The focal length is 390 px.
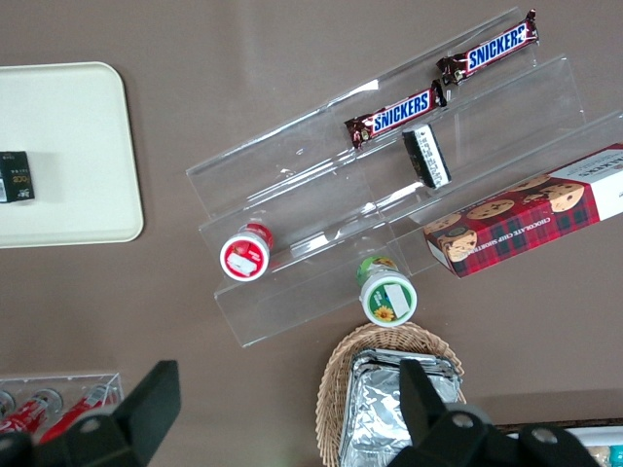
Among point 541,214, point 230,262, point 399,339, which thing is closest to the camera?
point 541,214

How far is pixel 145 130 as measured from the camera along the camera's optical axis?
21.99 inches

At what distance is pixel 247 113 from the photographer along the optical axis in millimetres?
549

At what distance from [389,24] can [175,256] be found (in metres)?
0.455

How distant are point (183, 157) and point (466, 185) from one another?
1.355 feet

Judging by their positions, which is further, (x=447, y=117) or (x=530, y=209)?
(x=447, y=117)

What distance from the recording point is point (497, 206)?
0.405m

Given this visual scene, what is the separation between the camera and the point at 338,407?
618 mm

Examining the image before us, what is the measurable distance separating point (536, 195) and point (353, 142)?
8.43 inches

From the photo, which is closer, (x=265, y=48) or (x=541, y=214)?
(x=541, y=214)

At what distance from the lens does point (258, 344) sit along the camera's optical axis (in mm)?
628

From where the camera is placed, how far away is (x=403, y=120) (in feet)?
1.545

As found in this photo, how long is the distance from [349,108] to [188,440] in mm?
608

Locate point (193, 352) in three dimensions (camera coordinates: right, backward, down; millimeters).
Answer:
(-203, -634, 200)

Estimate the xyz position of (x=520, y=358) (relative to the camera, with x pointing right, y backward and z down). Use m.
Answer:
(0.329, -0.630, 0.208)

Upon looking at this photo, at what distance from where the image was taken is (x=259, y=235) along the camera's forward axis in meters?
0.445

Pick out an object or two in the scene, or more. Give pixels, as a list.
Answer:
- cream tray (58, 146)

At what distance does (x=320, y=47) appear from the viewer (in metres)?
0.531
